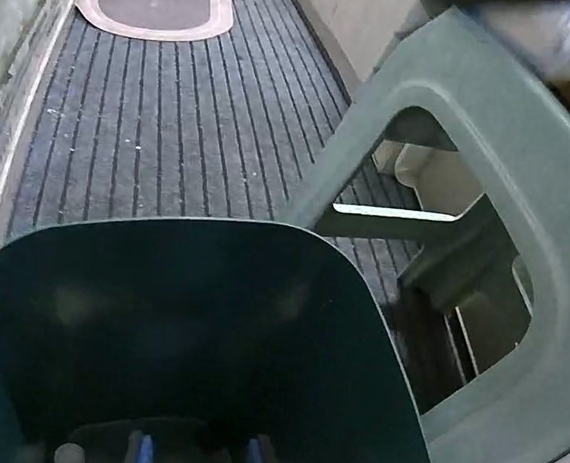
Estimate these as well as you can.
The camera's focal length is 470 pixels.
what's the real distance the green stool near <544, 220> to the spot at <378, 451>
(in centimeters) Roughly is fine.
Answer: 16
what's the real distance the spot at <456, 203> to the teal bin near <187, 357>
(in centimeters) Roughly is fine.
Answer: 54
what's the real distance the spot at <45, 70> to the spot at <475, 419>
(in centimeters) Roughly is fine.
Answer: 80
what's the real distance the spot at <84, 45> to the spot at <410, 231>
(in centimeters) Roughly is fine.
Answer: 73
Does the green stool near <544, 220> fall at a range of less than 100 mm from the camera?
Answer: no
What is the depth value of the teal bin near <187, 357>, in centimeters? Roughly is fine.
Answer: 35
